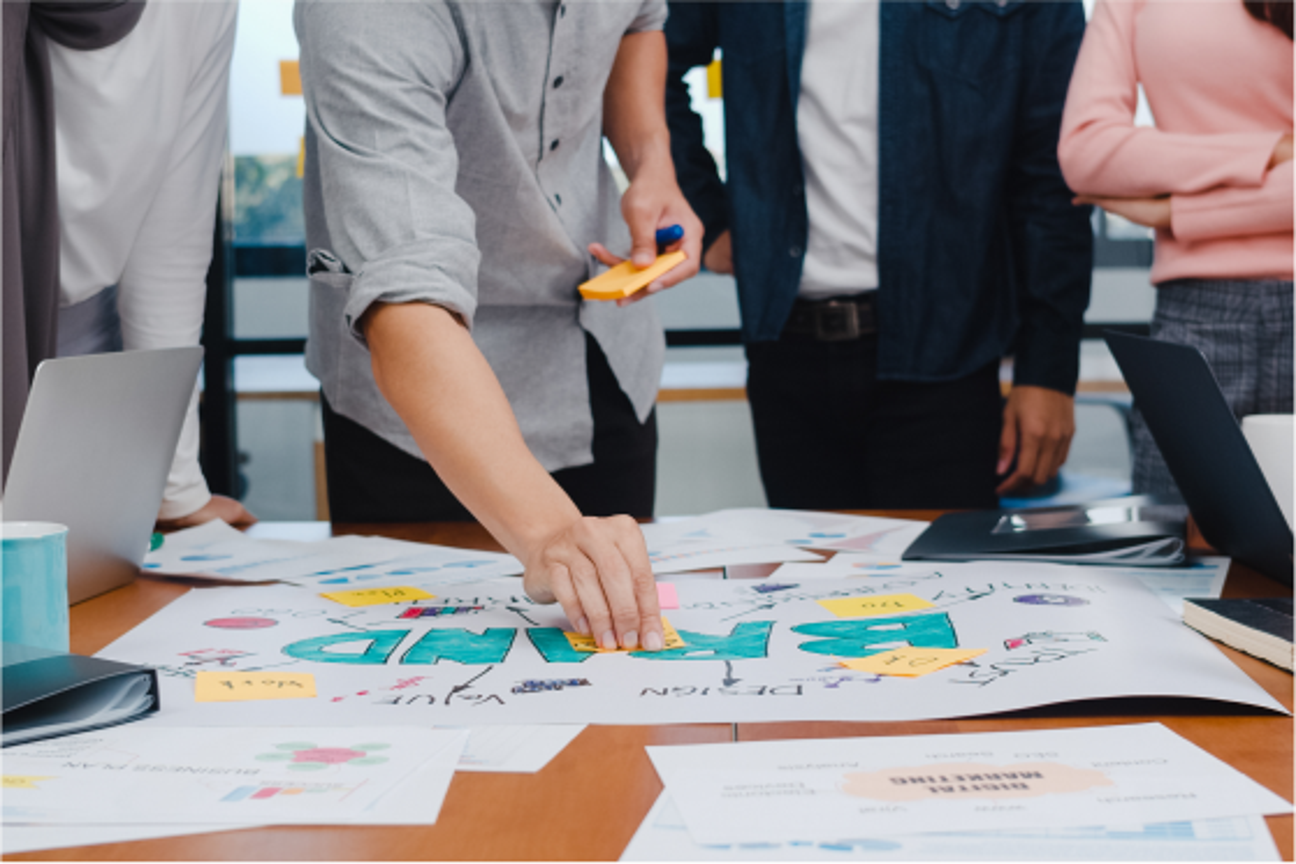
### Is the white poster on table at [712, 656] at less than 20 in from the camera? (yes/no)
No.

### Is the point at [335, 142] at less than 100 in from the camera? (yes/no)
Yes.

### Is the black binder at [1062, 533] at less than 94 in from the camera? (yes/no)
Yes.

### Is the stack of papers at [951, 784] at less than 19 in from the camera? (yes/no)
No.

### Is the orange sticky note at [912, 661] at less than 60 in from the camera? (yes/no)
Yes.

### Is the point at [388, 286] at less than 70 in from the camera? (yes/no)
Yes.

